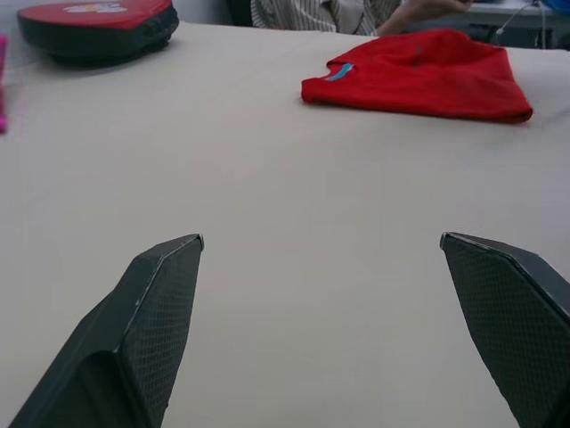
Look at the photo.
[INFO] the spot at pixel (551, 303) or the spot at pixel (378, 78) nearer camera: the spot at pixel (551, 303)
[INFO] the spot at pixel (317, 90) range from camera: 400 mm
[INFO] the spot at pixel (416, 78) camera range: 424 mm
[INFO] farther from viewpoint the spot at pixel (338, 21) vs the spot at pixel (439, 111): the spot at pixel (338, 21)
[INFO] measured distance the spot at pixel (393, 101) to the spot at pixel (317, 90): 86 mm
